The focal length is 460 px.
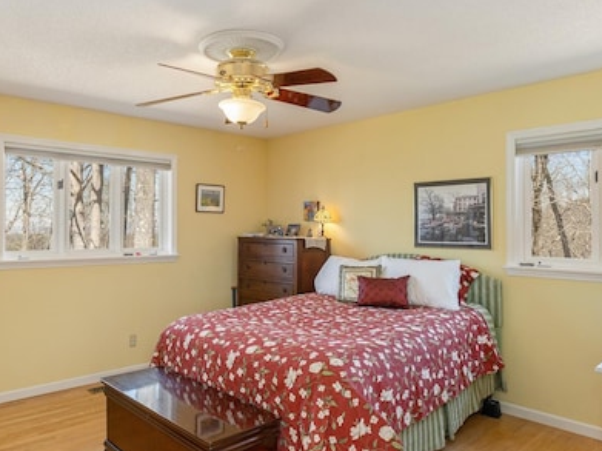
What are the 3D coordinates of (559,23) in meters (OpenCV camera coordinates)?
(1.31, -1.02, 2.58)

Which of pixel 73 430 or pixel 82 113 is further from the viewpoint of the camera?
pixel 82 113

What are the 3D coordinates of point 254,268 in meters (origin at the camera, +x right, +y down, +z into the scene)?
(-0.50, 0.46, 4.80)

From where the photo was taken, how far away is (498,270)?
148 inches

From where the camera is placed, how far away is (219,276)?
496 cm

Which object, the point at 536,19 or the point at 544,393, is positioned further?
the point at 544,393

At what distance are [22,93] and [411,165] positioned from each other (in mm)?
3256

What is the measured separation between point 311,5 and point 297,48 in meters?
0.50

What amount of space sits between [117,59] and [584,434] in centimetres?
393

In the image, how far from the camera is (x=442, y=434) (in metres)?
2.90

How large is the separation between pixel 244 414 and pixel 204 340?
23.6 inches

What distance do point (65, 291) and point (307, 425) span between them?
8.84 ft

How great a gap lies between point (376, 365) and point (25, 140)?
126 inches

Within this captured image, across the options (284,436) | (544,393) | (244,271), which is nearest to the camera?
(284,436)

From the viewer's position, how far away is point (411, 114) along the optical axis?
4239 millimetres

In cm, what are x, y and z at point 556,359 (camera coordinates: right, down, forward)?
(179, 96, 344)

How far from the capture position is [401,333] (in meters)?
2.75

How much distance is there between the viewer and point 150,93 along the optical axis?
3545 mm

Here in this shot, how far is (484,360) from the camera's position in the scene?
3.32 metres

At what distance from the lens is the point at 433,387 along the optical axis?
2.68 m

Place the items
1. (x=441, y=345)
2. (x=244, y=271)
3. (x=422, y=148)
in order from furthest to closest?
(x=244, y=271), (x=422, y=148), (x=441, y=345)

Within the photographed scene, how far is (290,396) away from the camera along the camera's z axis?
2.18 m

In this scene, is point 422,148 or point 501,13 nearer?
point 501,13
